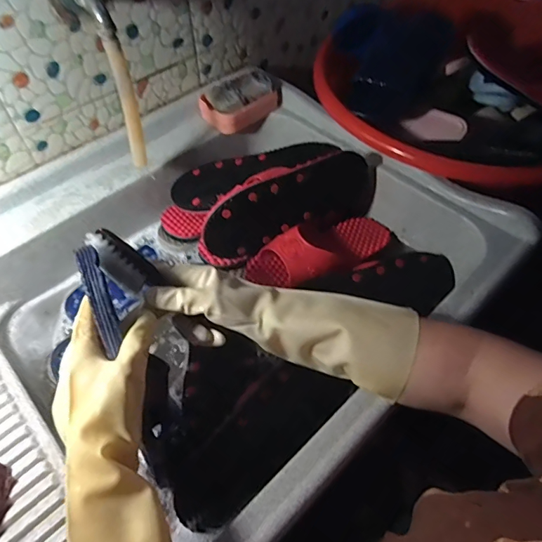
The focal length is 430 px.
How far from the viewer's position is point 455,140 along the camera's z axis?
0.65 metres

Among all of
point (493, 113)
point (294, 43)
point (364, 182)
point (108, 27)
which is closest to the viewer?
point (108, 27)

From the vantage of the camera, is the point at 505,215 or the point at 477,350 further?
the point at 505,215

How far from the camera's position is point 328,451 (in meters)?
0.41

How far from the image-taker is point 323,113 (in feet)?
2.31

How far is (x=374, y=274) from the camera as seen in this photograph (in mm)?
603

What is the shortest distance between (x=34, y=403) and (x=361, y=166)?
541 millimetres

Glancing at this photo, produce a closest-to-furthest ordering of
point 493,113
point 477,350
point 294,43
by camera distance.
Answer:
1. point 477,350
2. point 493,113
3. point 294,43

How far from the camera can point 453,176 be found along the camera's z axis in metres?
0.62

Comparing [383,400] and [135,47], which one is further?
[135,47]

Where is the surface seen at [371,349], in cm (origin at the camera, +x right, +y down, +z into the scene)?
(9.4, 7.3, 40.2)

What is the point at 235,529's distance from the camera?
375mm

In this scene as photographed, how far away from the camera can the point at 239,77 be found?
709mm

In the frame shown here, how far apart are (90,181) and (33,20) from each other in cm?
20.9

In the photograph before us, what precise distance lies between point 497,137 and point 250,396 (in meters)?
0.53

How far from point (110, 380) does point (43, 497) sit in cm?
16.6

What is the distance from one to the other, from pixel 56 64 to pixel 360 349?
1.703 feet

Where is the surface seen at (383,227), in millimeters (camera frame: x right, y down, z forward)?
(183, -70, 698)

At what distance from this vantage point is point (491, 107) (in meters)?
0.75

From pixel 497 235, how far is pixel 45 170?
0.63m

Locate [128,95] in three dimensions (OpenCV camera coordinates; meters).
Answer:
(-0.180, -0.222, 0.545)

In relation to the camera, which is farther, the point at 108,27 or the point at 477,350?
the point at 108,27

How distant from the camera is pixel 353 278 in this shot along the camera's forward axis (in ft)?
1.94
